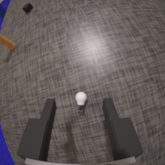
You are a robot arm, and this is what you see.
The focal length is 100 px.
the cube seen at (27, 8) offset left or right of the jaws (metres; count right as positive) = -0.185
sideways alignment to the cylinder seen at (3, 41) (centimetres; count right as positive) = -21.2
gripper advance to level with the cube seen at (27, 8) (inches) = 10.5
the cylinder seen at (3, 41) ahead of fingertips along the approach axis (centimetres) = 14.5
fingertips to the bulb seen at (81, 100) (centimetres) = 4.6
